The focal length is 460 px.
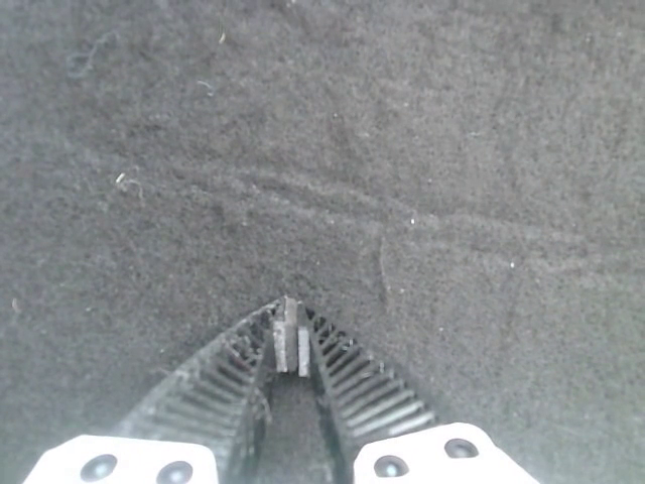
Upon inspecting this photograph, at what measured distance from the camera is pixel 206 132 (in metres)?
0.135

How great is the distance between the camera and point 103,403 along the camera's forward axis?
0.129 meters

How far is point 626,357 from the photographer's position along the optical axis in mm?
122

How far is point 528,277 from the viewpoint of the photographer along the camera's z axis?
12.6cm

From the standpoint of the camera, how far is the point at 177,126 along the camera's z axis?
0.445 ft

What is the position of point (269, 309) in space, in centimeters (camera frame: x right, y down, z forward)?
(-1.3, 1.9, 12.0)

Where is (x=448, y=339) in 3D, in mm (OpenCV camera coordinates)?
(36, 29, 127)

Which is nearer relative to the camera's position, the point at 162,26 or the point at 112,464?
the point at 112,464

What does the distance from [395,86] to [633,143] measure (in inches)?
2.59

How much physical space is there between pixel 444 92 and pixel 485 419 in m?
0.091

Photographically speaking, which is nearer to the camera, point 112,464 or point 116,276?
point 112,464

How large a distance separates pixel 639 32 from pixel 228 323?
0.450 feet

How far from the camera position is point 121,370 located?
5.08 inches

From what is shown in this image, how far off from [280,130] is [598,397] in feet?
0.372

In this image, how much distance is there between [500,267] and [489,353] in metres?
0.024

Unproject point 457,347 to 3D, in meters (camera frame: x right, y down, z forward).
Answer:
(0.038, 0.031, 0.126)

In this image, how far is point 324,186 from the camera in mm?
131

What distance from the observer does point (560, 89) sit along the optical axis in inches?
4.95

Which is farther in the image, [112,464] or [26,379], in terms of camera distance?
[26,379]

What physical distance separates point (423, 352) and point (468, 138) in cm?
6.1

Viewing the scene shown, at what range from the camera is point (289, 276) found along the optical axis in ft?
0.424
